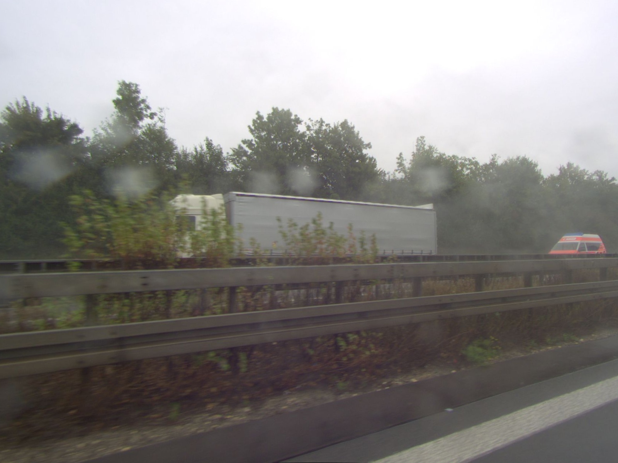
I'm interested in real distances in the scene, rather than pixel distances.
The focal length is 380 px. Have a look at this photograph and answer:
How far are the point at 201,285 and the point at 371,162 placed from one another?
112ft

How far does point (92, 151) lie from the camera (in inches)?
1071

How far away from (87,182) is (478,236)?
38.4m

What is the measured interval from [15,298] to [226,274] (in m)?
1.69

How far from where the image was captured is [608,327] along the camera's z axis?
20.9 ft

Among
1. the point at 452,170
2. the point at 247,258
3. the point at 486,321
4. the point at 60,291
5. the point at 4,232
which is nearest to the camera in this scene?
the point at 60,291

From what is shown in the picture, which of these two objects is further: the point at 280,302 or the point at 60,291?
the point at 280,302

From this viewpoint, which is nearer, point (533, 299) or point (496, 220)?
point (533, 299)

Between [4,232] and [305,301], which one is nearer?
[305,301]

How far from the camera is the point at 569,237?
2777 centimetres

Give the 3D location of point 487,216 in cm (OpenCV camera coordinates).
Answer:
(2119, -168, 4461)

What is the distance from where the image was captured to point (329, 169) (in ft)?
121

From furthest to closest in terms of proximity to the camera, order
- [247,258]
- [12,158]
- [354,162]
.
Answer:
1. [354,162]
2. [12,158]
3. [247,258]

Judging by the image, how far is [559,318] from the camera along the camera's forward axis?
6443 millimetres

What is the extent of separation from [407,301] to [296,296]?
1.45m

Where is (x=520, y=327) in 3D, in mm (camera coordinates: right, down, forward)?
(3270, 1421, 5768)

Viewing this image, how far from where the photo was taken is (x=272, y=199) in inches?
750

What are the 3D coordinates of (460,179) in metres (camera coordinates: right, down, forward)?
(17.73, -5.86, 44.16)

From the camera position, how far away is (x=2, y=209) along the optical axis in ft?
74.2

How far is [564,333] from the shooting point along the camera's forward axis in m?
5.90

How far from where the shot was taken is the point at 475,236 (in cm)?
4294

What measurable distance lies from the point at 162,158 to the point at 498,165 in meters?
40.5

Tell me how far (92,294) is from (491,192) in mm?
51327
